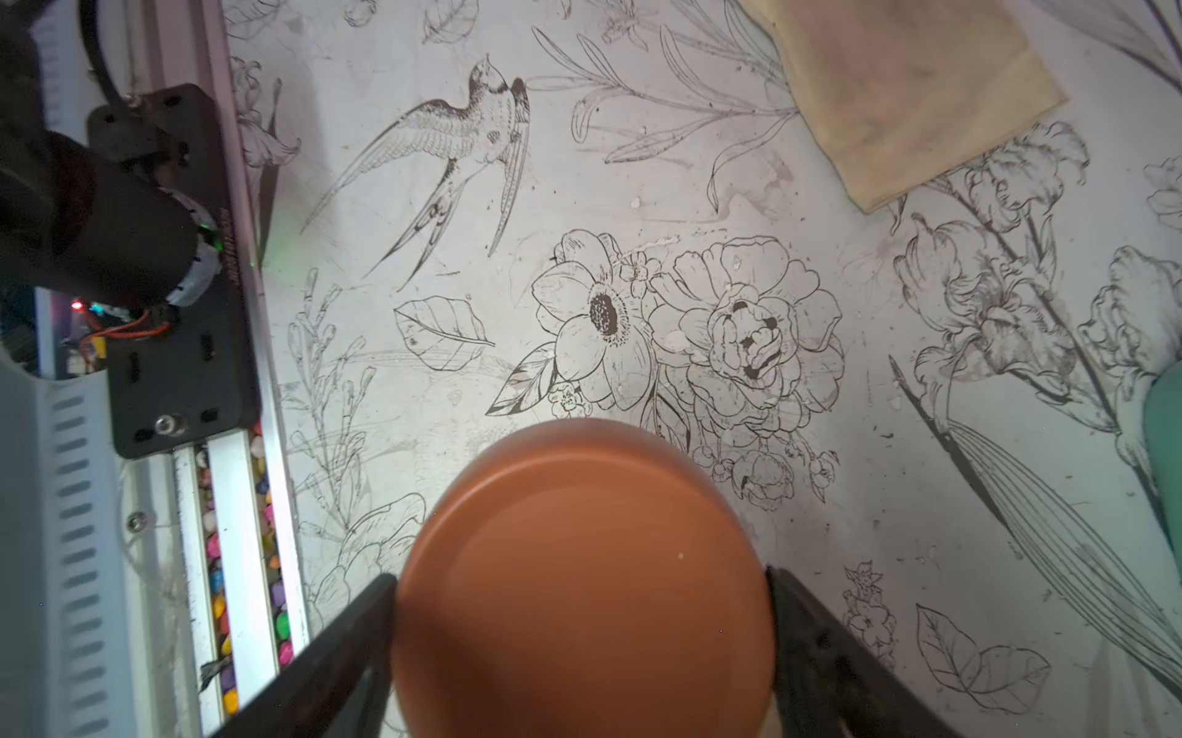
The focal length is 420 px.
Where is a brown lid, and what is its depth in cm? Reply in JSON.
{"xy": [585, 611], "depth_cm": 8.3}
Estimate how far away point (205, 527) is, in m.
0.222
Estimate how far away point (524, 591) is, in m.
0.083
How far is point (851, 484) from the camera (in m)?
0.218
